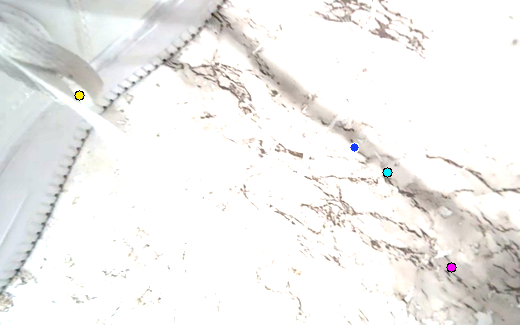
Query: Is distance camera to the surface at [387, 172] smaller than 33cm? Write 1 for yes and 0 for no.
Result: 1
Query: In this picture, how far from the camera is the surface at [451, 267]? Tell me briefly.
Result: Relative to the camera, the surface at [451, 267] sits at a depth of 14.0cm.
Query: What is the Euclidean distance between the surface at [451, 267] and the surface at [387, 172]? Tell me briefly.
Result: The distance of the surface at [451, 267] from the surface at [387, 172] is about 5.0cm.
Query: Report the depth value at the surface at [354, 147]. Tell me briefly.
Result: The surface at [354, 147] is at a depth of 16.5cm.
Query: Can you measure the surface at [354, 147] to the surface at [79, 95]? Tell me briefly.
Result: Measured in 3D, the distance from the surface at [354, 147] to the surface at [79, 95] is 11.3cm.
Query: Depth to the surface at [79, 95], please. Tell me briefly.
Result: The surface at [79, 95] appears at a camera distance of 15.6cm.
